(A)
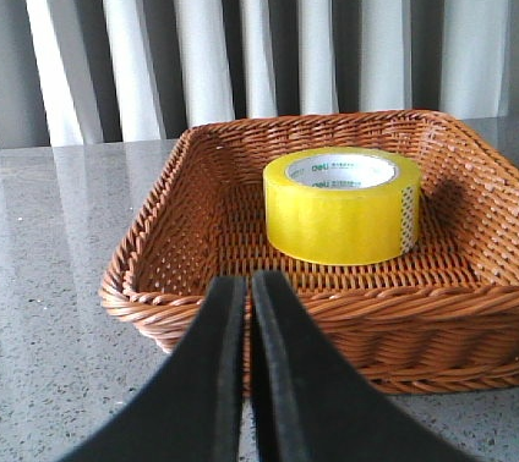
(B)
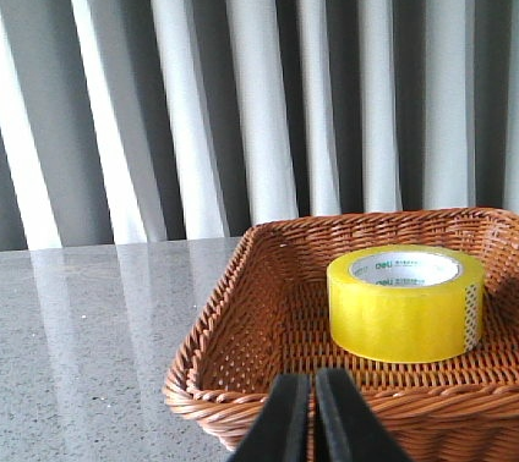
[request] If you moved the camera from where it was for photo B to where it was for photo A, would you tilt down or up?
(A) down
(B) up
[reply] A
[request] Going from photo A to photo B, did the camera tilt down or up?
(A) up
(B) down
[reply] A
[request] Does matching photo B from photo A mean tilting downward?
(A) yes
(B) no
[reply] B
